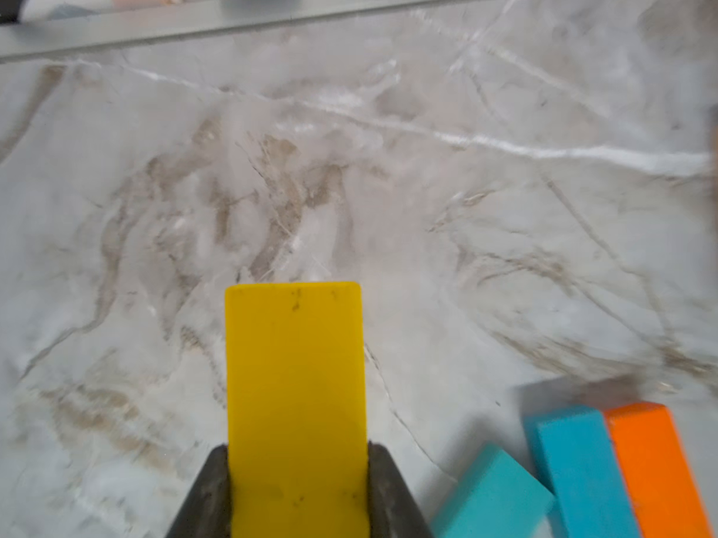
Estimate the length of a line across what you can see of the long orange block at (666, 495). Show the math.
Real size ~ 2.9 cm
Opposite edges: (633, 507), (694, 486)
Size in the image = sqrt((694 - 633)**2 + (507 - 486)**2) = 65 px
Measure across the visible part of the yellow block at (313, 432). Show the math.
Real size ~ 2.8 cm
Opposite edges: (228, 434), (366, 431)
Size in the image = sqrt((366 - 228)**2 + (434 - 431)**2) = 138 px
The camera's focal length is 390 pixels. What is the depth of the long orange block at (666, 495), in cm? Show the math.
Depth = focal length * real size / size in the image = 390 * 2.9 / 65 = 17.4 cm
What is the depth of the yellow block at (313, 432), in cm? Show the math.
Depth = focal length * real size / size in the image = 390 * 2.8 / 138 = 7.9 cm
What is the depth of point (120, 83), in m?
0.235
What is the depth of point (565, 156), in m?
0.220
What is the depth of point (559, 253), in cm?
20.9
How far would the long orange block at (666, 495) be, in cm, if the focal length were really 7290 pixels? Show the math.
Depth = focal length * real size / size in the image = 7290 * 2.9 / 65 = 325.2 cm
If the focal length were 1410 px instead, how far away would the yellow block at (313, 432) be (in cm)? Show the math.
Depth = focal length * real size / size in the image = 1410 * 2.8 / 138 = 28.6 cm
